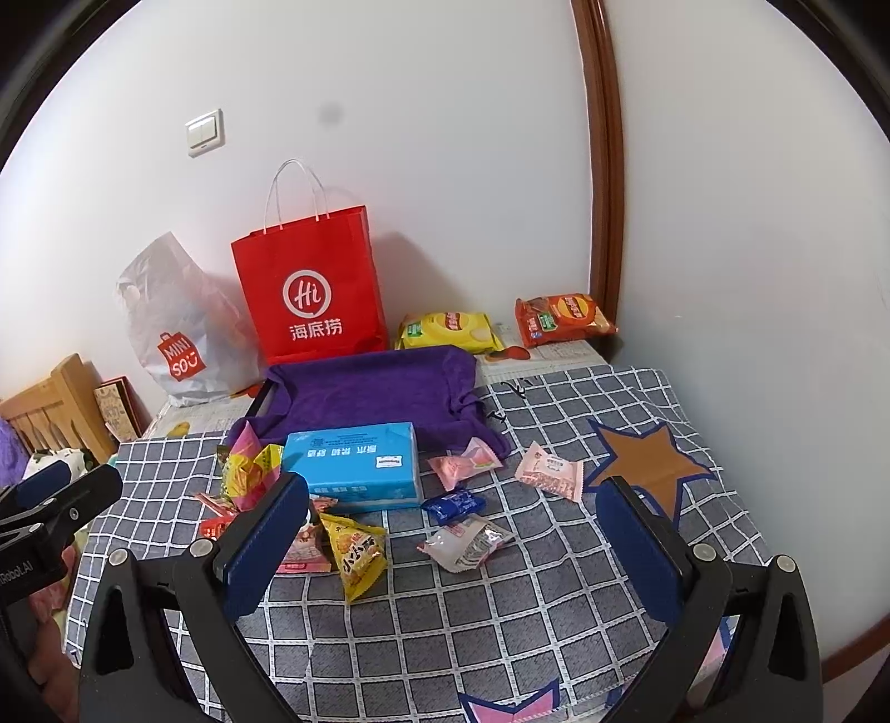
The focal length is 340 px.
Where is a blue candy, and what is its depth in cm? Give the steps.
Position in the image: (454, 504)
Edges: (427, 514), (482, 496)
Size in pixels = sqrt((482 - 427)**2 + (514 - 496)**2) = 58 px
True size ~ 5.8 cm
Distance = focal length * true size / size in pixels = 340 * 5.8 / 58 = 34.0 cm
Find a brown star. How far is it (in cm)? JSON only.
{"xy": [649, 459], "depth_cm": 36.3}
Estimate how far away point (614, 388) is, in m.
0.496
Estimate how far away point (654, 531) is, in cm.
7.1
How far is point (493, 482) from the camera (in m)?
0.372
